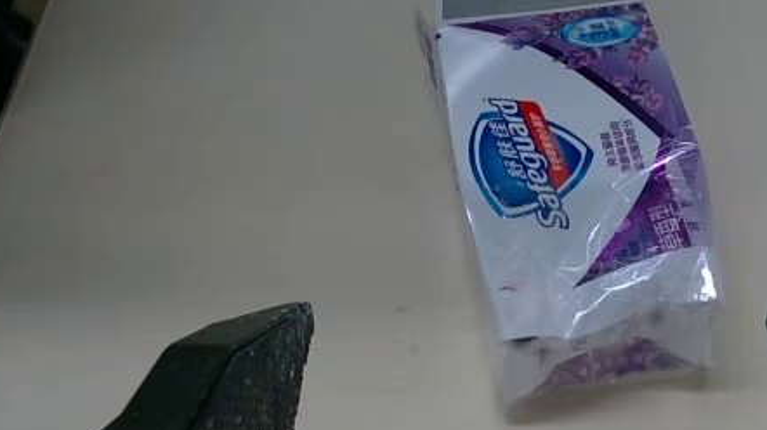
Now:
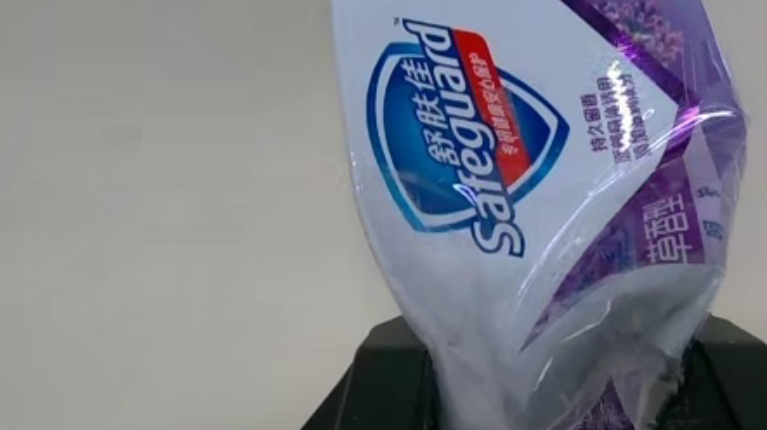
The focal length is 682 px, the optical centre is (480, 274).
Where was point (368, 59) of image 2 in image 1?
moved
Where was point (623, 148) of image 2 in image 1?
moved
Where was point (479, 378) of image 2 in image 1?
moved
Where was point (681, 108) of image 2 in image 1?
moved
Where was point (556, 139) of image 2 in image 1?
moved
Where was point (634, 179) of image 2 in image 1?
moved
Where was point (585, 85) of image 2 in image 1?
moved
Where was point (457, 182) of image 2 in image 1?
moved
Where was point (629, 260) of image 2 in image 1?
moved
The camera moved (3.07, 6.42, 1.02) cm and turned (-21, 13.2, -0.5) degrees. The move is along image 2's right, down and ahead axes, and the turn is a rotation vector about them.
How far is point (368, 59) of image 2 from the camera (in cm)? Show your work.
Same point in image 1: it moved, so can't triangulate
Depth ≈ 8.9 cm
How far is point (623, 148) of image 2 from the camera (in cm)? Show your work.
Same point in image 1: it moved, so can't triangulate
Depth ≈ 8.6 cm
